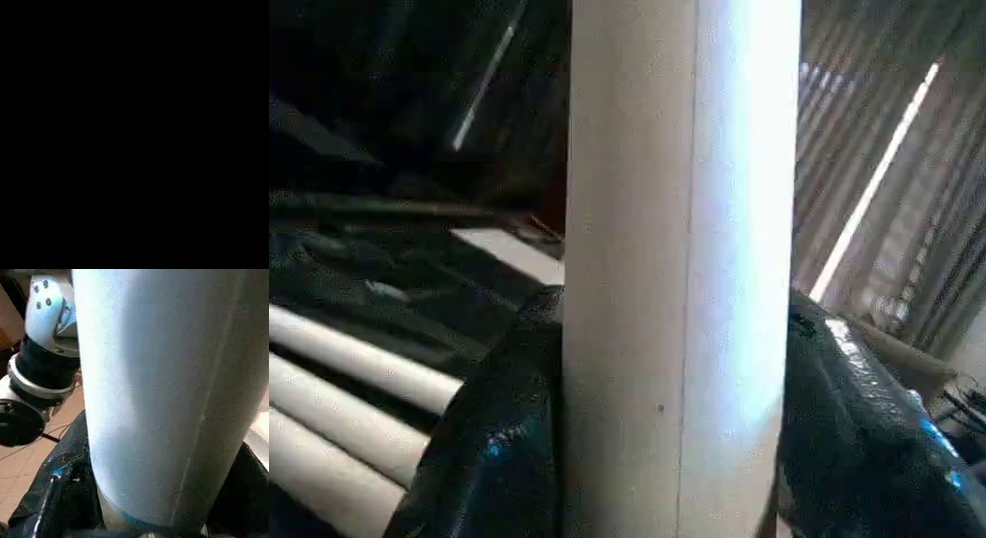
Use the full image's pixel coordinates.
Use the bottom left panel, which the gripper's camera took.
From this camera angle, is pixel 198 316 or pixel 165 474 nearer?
pixel 198 316

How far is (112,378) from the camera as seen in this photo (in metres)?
0.05

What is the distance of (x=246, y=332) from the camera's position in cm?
4.0

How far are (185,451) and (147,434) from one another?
0.01 m

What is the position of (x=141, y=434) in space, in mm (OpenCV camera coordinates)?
(1, 7, 52)

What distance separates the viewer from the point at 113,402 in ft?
0.17

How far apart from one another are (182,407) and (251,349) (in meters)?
0.02

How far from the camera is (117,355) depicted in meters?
0.04

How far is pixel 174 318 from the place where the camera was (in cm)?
3.8

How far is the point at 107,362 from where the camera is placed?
0.05 metres

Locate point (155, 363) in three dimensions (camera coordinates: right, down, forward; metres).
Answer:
(0.004, -0.008, 0.043)

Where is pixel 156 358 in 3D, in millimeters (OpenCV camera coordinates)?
(4, -9, 42)

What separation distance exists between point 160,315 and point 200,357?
0.036ft

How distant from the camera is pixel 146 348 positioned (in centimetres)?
4.2

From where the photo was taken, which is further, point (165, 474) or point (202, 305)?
point (165, 474)

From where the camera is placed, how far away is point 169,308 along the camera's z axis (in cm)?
3.7

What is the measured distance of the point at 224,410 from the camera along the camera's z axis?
4.9 cm

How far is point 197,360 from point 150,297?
14 mm
